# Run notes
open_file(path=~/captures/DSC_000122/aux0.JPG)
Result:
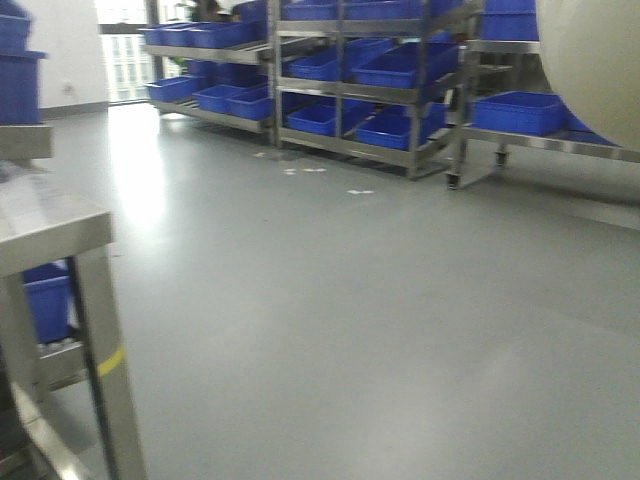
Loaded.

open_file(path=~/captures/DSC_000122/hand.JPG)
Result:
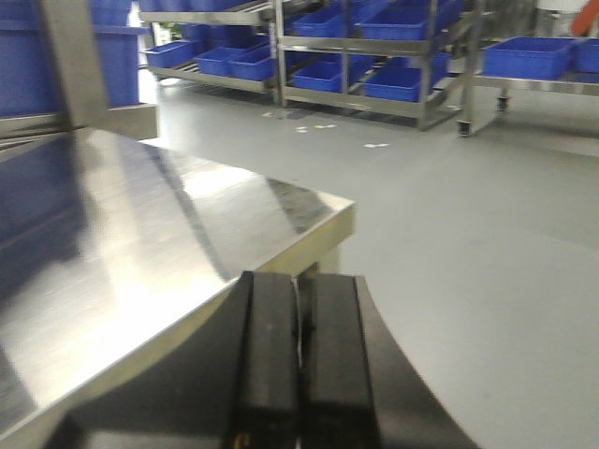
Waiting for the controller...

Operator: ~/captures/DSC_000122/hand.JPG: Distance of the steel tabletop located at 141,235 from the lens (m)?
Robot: Looks like 0.45 meters.
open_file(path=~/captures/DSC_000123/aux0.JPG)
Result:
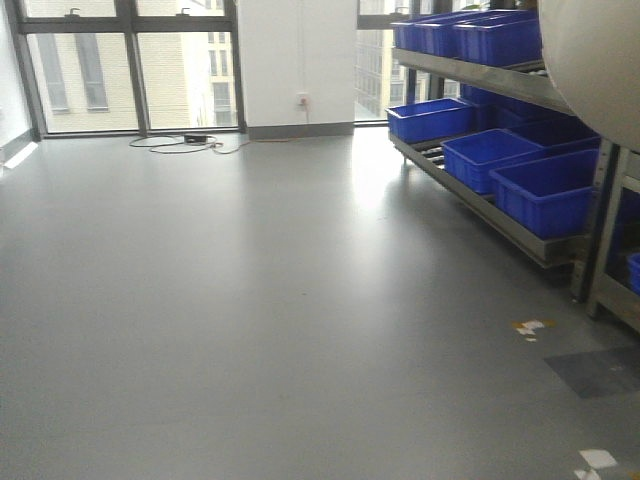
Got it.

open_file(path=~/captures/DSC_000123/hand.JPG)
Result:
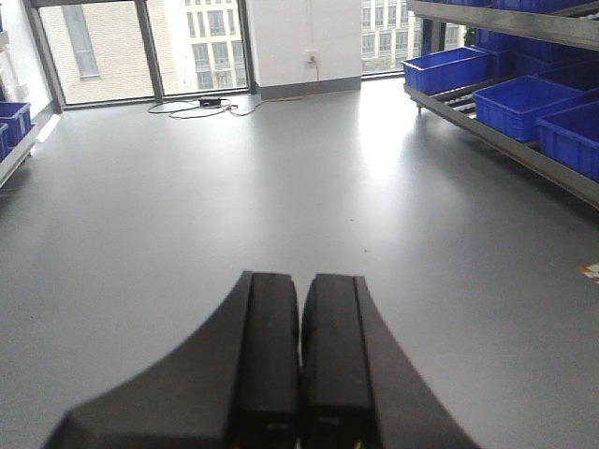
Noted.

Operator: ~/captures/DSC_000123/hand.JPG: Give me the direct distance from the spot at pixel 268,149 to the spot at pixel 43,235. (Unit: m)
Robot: Roughly 1.29 meters in a straight line.
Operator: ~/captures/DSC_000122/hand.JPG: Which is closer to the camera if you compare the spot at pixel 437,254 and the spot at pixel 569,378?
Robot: That's the spot at pixel 569,378.
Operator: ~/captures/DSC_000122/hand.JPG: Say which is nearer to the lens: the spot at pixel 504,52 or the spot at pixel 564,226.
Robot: The spot at pixel 564,226, I think.
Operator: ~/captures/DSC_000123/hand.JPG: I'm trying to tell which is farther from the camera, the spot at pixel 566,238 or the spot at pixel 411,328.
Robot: That would be the spot at pixel 566,238.
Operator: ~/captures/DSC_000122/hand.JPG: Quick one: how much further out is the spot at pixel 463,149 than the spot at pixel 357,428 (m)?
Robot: 2.51 meters more distance.
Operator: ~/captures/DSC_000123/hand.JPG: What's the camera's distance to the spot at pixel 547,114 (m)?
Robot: Depth: 1.85 meters.
